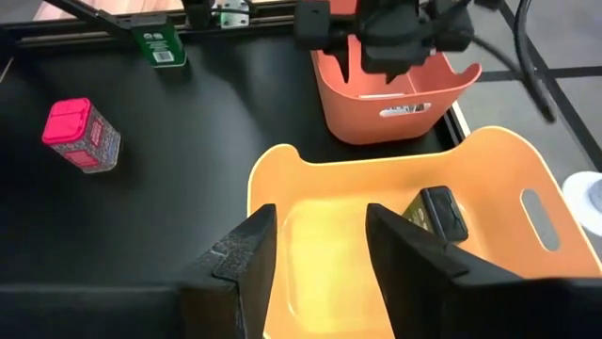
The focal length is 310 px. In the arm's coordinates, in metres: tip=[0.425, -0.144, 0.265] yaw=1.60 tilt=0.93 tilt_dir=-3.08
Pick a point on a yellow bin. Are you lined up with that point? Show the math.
Yellow bin: pixel (326, 305)
Going straight down, the gripper lands at: (318, 315)
Offset right in the image ≈ 0.009 m
Offset up in the image ≈ 0.010 m
Image right, in the arm's axes = (cos(yaw), sin(yaw)) = (cos(1.60), sin(1.60)) = (-0.029, 1.000)
Image up, in the arm's axes = (-sin(yaw), cos(yaw)) = (-1.000, -0.029)
Move = offset right * image right + offset up * image up = 0.009 * (-0.029, 1.000) + 0.010 * (-1.000, -0.029) = (-0.010, 0.009) m
Target = tip + move = (0.425, -0.144) + (-0.010, 0.009) = (0.415, -0.135) m
Distance to move = sqrt((-0.010)^2 + 0.009^2) = 0.013 m
Lined up (within 0.02 m)? 0.013 < 0.02, so yes
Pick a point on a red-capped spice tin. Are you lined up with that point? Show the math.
Red-capped spice tin: pixel (80, 135)
Going straight down, the gripper lands at: (318, 315)
Offset right in the image ≈ -0.284 m
Offset up in the image ≈ 0.186 m
Image right, in the arm's axes = (cos(yaw), sin(yaw)) = (cos(1.60), sin(1.60)) = (-0.029, 1.000)
Image up, in the arm's axes = (-sin(yaw), cos(yaw)) = (-1.000, -0.029)
Move = offset right * image right + offset up * image up = -0.284 * (-0.029, 1.000) + 0.186 * (-1.000, -0.029) = (-0.178, -0.289) m
Target = tip + move = (0.425, -0.144) + (-0.178, -0.289) = (0.247, -0.433) m
Distance to move = sqrt((-0.178)^2 + (-0.289)^2) = 0.339 m
Lined up (within 0.02 m)? 0.339 >= 0.02, so no
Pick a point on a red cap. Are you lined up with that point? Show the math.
Red cap: pixel (70, 111)
Going straight down, the gripper lands at: (318, 315)
Offset right in the image ≈ -0.306 m
Offset up in the image ≈ 0.220 m
Image right, in the arm's axes = (cos(yaw), sin(yaw)) = (cos(1.60), sin(1.60)) = (-0.029, 1.000)
Image up, in the arm's axes = (-sin(yaw), cos(yaw)) = (-1.000, -0.029)
Move = offset right * image right + offset up * image up = -0.306 * (-0.029, 1.000) + 0.220 * (-1.000, -0.029) = (-0.211, -0.312) m
Target = tip + move = (0.425, -0.144) + (-0.211, -0.312) = (0.214, -0.456) m
Distance to move = sqrt((-0.211)^2 + (-0.312)^2) = 0.377 m
Lined up (within 0.02 m)? 0.377 >= 0.02, so no
